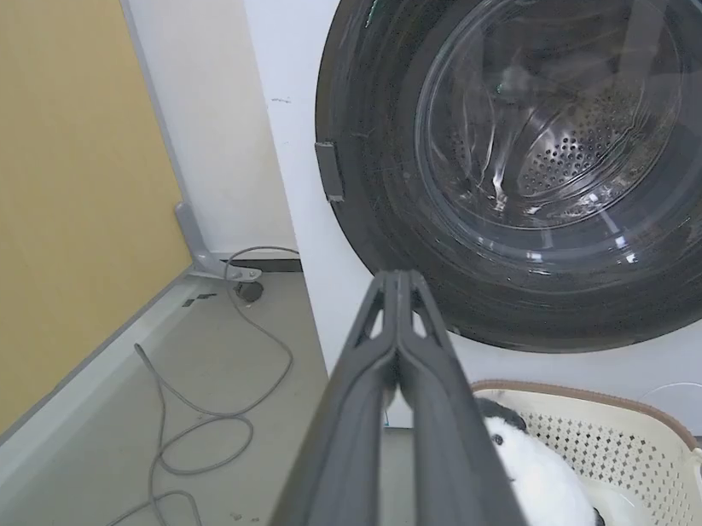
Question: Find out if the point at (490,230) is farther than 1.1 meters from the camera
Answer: no

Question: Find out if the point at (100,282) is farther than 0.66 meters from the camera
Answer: yes

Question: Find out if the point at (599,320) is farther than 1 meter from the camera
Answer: no

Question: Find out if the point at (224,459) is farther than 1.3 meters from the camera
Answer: no

